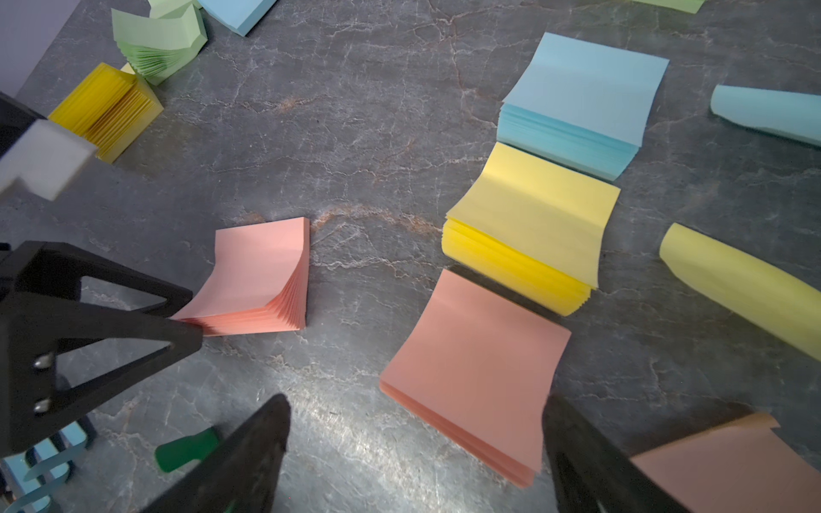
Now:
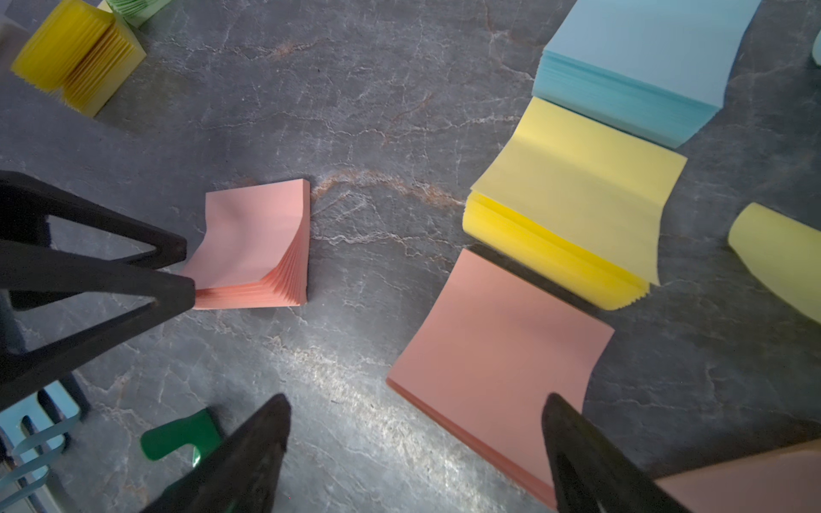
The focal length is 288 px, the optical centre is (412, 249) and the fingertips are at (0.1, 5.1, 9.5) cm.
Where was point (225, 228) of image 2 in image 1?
[233, 261]
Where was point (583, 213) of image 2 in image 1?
[539, 236]
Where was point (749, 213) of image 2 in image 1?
[673, 231]
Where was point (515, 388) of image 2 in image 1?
[490, 387]
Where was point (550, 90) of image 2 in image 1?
[511, 136]
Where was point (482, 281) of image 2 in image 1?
[461, 296]
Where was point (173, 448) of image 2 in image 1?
[178, 465]
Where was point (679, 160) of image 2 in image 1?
[614, 190]
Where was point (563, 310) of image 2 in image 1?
[530, 318]
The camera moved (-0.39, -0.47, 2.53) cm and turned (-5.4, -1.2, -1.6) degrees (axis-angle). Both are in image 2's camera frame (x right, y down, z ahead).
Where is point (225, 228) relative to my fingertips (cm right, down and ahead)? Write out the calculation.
Same point in image 1: (233, 261)
Lens distortion: small
Without the rotation = (233, 261) rotated by (5.4, 1.2, 1.6) degrees = (241, 229)
Parallax in x = 241 - 225 = 16 px
Pixels from centre = 241 - 412 = -171 px
Depth = (focal length · move right - pixels from centre · move ahead) / parallax = (288 · (-0.39) - (-171) · 2.53) / 16 = (-112.32 - (-432.63)) / 16 = 320.31 / 16 = 20.0 cm
Right of the camera = (x - centre x) · depth / focal length = (225 - 412) · 20.0 / 288 = -13.0 cm
Down from the camera = (y - centre y) · depth / focal length = (228 - 249) · 20.0 / 288 = -1.5 cm
From the fingertips = (right, down, depth) - fingertips = (-13.0, -1.5, 20.0) - (0.1, 5.1, 9.5) = (-13.1, -6.6, 10.5) cm
Between the fingers? no
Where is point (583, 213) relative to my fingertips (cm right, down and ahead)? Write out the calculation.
Same point in image 1: (539, 236)
Lens distortion: small
Without the rotation = (539, 236) rotated by (5.4, 1.2, 1.6) degrees = (548, 212)
Parallax in x = 548 - 583 = -35 px
Pixels from centre = 548 - 412 = 136 px
Depth = (focal length · move right - pixels from centre · move ahead) / parallax = (288 · (-0.39) - 136 · 2.53) / (-35) = (-112.32 - 344.08) / (-35) = -456.4 / (-35) = 13.0 cm
Right of the camera = (x - centre x) · depth / focal length = (583 - 412) · 13.0 / 288 = 7.7 cm
Down from the camera = (y - centre y) · depth / focal length = (213 - 249) · 13.0 / 288 = -1.6 cm
From the fingertips = (right, down, depth) - fingertips = (7.7, -1.6, 13.0) - (0.1, 5.1, 9.5) = (7.6, -6.7, 3.5) cm
Between the fingers? no
